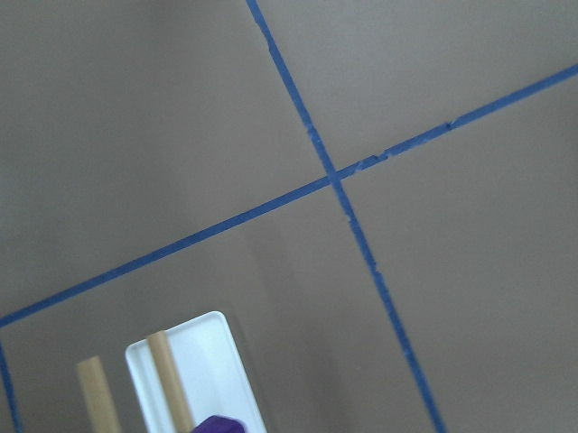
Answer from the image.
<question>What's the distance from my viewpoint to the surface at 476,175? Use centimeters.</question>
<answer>42 cm</answer>
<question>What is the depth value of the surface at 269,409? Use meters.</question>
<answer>0.41 m</answer>
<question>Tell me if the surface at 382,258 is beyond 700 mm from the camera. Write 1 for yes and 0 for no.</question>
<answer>0</answer>
